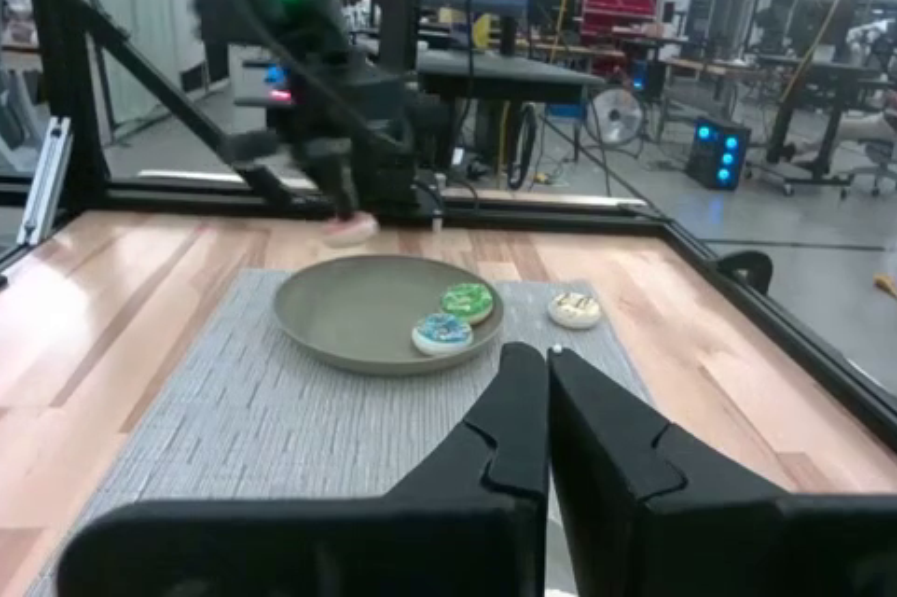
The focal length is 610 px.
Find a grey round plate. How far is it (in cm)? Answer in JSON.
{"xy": [355, 301], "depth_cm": 55.5}
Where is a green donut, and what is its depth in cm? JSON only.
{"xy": [467, 301], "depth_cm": 54.4}
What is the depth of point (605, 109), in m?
4.52
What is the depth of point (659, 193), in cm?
439.8
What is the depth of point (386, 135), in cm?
47.3
